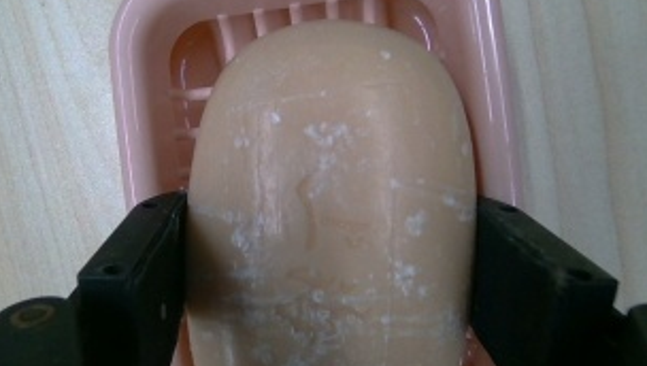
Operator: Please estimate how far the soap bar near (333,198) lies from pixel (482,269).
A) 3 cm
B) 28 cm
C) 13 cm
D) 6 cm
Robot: A) 3 cm
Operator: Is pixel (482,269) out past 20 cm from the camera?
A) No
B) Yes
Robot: A) No
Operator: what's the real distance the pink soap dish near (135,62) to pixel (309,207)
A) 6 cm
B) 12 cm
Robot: A) 6 cm
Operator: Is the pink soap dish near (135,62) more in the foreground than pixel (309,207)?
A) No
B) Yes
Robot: A) No
